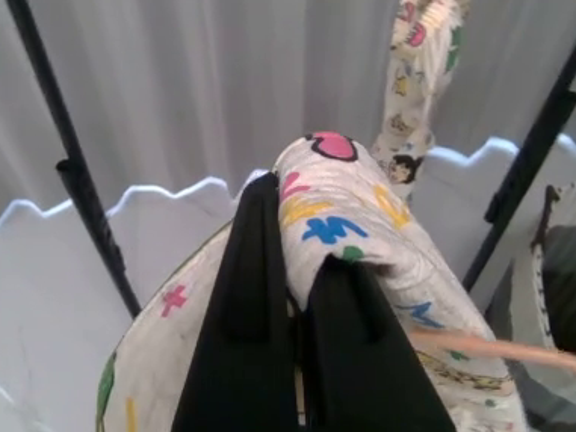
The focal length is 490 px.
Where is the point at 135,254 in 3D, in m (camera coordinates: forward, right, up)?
(1.440, -0.458, -0.116)

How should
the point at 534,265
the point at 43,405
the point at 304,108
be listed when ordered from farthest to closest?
the point at 304,108 > the point at 43,405 > the point at 534,265

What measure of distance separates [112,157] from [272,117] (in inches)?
19.71

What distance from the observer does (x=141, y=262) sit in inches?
56.32

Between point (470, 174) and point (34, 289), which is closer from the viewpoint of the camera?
point (34, 289)

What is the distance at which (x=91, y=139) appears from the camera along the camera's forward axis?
1.370 m

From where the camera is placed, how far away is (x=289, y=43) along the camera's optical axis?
1.268m

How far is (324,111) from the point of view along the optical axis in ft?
4.804

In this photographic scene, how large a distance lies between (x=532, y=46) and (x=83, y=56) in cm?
121.6

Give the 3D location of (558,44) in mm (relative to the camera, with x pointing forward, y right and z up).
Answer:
(1421, 748, 478)

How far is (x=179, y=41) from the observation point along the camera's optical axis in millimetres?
1208

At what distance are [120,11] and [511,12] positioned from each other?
0.993 meters

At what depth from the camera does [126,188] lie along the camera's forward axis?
155.5cm

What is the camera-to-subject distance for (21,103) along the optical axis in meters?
1.260

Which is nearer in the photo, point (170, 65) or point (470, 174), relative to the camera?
point (170, 65)

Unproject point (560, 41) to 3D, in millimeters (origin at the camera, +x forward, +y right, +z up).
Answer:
(1412, 748, 484)

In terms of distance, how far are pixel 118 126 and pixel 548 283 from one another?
1.212 metres

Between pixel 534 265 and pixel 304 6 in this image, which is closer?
pixel 534 265

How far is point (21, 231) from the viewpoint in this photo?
1475mm

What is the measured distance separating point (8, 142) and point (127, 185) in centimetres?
37.4

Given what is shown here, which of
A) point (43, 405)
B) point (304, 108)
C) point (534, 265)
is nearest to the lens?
point (534, 265)

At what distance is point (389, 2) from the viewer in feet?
3.994

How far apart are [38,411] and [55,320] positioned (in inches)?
9.55
